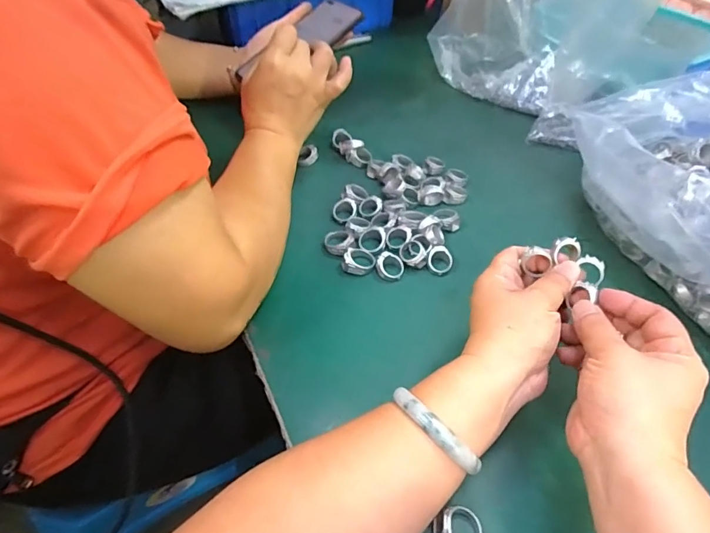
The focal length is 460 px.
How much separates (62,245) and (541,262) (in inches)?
11.94

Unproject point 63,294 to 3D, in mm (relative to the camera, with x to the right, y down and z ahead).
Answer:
(-215, 21, 356)

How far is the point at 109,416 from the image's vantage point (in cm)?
43.2

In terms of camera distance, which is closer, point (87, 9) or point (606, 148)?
point (87, 9)

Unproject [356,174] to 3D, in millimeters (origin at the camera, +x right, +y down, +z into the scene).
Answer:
(3, -106, 524)

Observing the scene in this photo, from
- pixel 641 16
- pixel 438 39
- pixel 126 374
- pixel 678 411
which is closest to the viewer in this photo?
pixel 678 411

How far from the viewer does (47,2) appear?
0.756ft

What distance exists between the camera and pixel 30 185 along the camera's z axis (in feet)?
0.788

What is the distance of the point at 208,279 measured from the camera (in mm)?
318

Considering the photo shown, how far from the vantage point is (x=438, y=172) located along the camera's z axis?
51.5 cm

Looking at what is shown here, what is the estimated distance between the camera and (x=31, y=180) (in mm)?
239

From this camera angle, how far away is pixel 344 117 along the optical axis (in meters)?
0.579

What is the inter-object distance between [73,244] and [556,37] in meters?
0.599

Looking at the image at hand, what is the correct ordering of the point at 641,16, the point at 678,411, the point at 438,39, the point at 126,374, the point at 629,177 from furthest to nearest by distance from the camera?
the point at 438,39
the point at 641,16
the point at 126,374
the point at 629,177
the point at 678,411

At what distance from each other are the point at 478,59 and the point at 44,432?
658mm

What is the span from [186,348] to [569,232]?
38.8 centimetres

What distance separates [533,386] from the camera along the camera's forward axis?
28.1cm

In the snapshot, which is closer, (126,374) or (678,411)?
(678,411)

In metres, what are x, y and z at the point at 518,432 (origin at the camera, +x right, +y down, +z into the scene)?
(0.119, 0.120, 0.322)

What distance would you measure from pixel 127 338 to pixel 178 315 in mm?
128

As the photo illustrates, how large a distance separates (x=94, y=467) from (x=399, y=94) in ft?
1.834

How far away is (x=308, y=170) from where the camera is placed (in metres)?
0.529

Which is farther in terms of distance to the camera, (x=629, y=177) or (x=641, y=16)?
(x=641, y=16)
